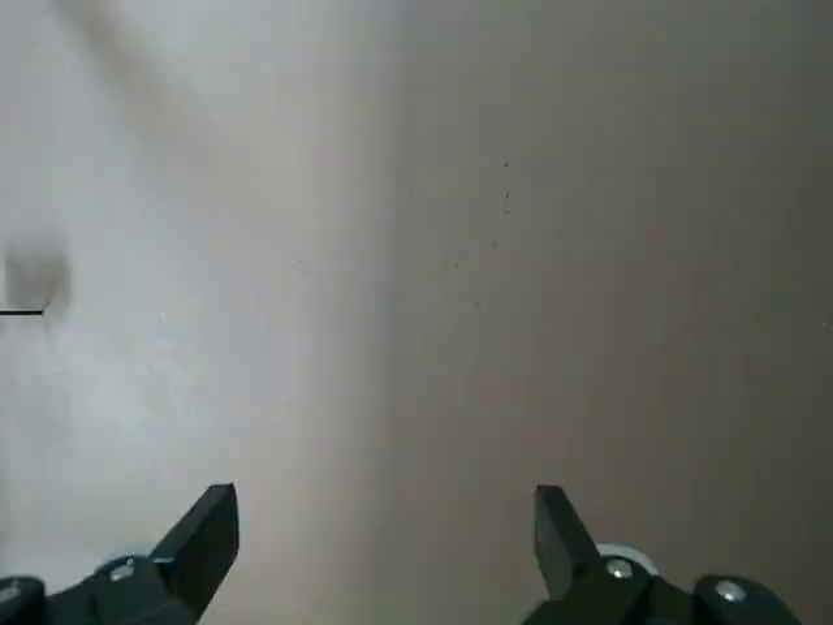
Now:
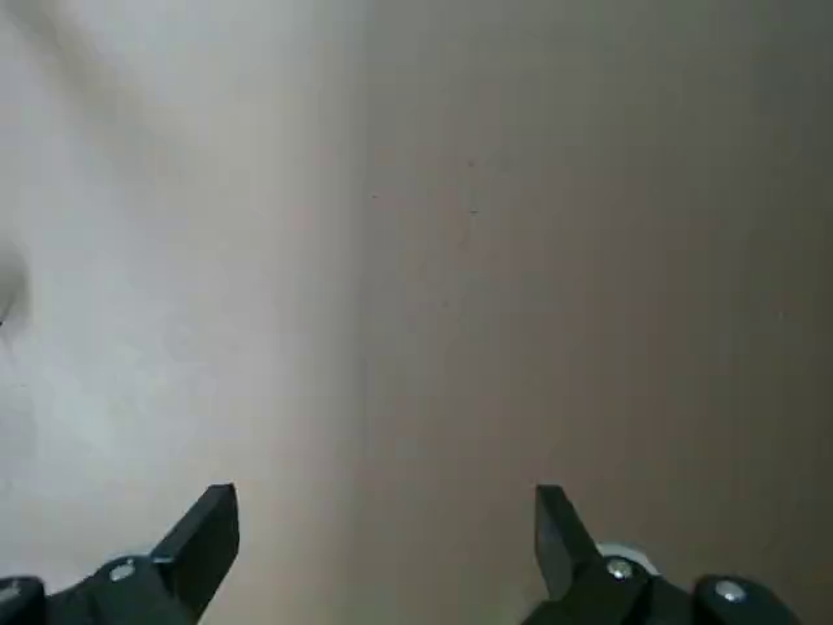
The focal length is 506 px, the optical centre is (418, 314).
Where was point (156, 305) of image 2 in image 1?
[190, 297]
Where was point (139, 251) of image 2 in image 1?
[175, 244]
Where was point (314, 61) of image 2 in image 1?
[350, 59]
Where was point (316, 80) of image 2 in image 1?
[352, 78]
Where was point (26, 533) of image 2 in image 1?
[61, 515]
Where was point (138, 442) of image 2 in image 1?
[169, 430]
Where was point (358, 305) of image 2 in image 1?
[388, 302]
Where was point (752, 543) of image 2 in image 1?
[780, 554]
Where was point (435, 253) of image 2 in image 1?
[466, 252]
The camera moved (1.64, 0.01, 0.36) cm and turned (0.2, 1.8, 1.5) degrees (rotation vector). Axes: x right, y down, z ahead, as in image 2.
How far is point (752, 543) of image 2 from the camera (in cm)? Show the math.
In image 1: (780, 554)
Lens distortion: small
Without the rotation = (780, 554) rotated by (-0.2, -1.8, -1.5) degrees = (763, 542)
Parallax in x = 763 - 752 = 11 px
Pixels from centre = 763 - 418 = 345 px
Depth = (focal length * move right - pixels from centre * move ahead) / parallax = (506 * 1.64 - 345 * 0.36) / 11 = (829.84 - 124.2) / 11 = 705.64 / 11 = 64.1 cm
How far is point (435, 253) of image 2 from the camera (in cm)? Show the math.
In image 1: (466, 252)
Lens distortion: small
Without the rotation = (466, 252) rotated by (-0.2, -1.8, -1.5) degrees = (448, 253)
Parallax in x = 448 - 435 = 13 px
Pixels from centre = 448 - 418 = 30 px
Depth = (focal length * move right - pixels from centre * move ahead) / parallax = (506 * 1.64 - 30 * 0.36) / 13 = (829.84 - 10.8) / 13 = 819.04 / 13 = 63.0 cm
